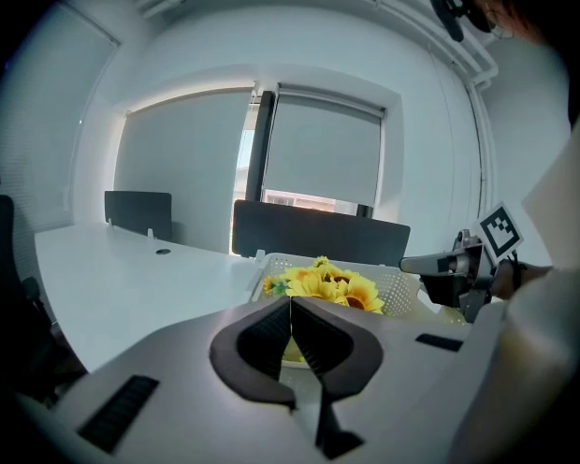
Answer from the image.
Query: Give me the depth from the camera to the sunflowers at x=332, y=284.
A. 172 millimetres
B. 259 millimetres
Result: A
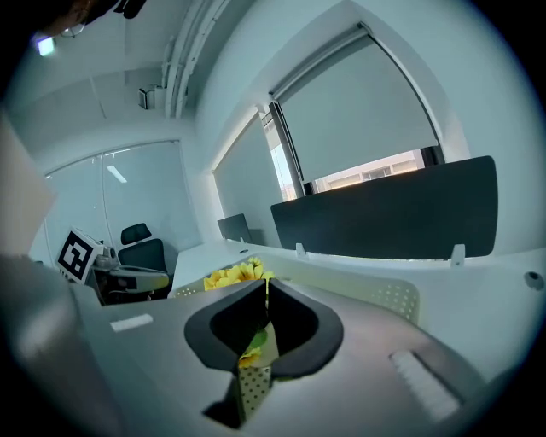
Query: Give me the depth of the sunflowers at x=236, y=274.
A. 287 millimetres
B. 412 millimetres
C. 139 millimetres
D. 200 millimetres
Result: D
